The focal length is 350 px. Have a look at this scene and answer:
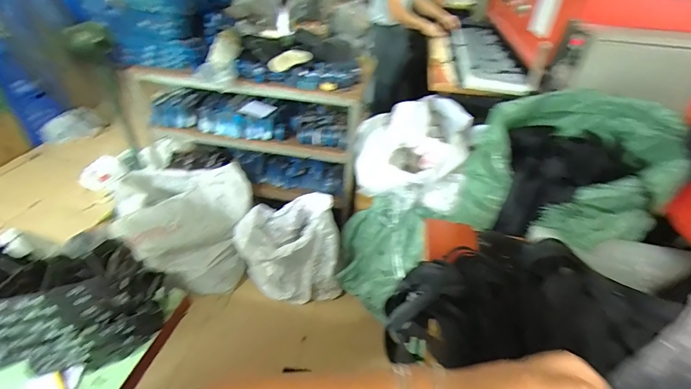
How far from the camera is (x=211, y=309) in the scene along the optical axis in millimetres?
1719

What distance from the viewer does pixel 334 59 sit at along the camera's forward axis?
167.1 centimetres

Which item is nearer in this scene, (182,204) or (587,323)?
(587,323)

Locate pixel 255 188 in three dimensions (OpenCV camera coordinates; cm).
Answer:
(-47.1, -3.0, 181.4)

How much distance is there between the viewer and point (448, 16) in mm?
2378

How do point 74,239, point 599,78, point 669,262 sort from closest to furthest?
1. point 669,262
2. point 599,78
3. point 74,239

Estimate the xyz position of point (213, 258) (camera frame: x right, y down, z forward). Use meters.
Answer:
(-0.646, 0.315, 1.695)

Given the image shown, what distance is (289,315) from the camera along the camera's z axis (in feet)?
5.850

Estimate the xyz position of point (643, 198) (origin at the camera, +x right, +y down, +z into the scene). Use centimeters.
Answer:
(62.5, 0.9, 72.9)

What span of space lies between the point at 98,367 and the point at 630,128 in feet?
4.341

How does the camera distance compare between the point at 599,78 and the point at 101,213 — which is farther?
the point at 101,213

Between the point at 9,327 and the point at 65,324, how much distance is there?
8.0cm

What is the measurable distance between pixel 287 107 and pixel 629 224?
1.440 m

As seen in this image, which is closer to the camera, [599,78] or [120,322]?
[120,322]

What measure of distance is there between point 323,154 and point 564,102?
106.8 centimetres

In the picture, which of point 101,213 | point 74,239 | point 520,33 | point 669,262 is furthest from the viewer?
point 101,213

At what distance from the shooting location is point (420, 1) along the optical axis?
224.9 cm

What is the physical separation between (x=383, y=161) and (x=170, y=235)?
1.020 meters

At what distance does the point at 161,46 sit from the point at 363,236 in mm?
1211

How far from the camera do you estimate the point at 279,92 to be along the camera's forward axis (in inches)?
60.55

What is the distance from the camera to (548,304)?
596 mm

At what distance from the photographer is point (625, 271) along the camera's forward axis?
0.719 metres

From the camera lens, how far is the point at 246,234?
64.36 inches
